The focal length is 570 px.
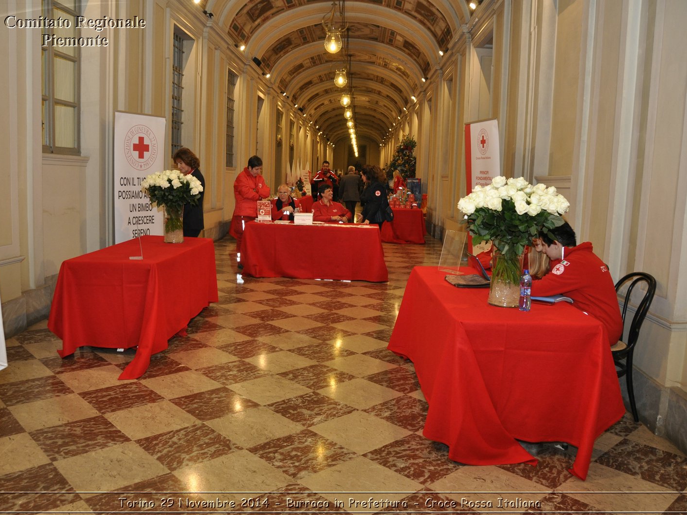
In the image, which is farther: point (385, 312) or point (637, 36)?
point (385, 312)

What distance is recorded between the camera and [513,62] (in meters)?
7.41

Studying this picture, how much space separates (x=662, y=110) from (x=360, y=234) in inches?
173

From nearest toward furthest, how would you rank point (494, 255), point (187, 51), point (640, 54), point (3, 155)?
point (494, 255) → point (640, 54) → point (3, 155) → point (187, 51)

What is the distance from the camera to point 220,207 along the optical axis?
38.1ft

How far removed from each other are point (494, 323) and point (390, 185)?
12114 mm

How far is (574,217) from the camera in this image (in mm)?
4729

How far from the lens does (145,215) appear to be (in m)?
6.26

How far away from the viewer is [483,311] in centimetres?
294

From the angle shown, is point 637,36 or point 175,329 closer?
point 637,36

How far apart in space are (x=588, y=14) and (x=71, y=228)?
5.19 m

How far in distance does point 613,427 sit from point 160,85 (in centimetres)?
725

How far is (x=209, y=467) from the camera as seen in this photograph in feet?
8.68

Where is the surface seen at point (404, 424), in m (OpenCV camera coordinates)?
(0.35, 0.95, 3.25)

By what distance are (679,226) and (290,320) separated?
3.37 metres

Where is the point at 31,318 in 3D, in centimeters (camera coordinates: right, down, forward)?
(-270, 52, 489)

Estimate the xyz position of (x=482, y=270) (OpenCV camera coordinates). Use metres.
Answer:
(0.86, 0.08, 3.56)

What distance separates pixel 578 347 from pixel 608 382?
0.22 metres

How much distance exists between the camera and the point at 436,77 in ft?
46.2

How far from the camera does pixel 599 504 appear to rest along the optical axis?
250 cm

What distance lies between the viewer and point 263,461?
2724 millimetres

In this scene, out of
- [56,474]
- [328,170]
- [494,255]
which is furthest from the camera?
[328,170]

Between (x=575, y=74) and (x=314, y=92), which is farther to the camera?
(x=314, y=92)
